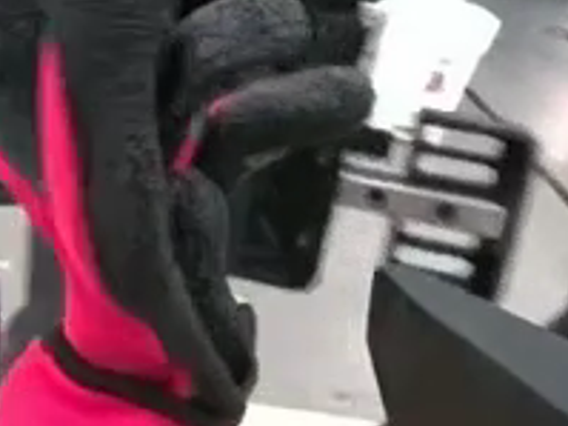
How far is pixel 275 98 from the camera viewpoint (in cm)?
20.5

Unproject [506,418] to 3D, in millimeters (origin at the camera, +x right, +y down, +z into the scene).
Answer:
(18, 17, 82)

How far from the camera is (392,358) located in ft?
0.339

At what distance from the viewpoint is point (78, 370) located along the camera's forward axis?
0.195 metres

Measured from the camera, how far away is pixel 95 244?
16.9 cm

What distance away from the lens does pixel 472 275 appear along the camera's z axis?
0.959 ft

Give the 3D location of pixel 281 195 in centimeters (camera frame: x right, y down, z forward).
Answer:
(-0.2, -0.5, 26.6)

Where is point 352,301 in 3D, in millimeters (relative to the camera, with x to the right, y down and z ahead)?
(189, 262, 2885)

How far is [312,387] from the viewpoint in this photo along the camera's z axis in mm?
2441

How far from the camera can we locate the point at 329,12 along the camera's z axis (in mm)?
292

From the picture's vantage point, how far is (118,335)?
0.186 meters

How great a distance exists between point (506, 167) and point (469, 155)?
1.1cm

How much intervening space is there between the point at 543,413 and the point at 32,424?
14.9cm

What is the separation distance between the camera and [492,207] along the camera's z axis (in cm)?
28.8
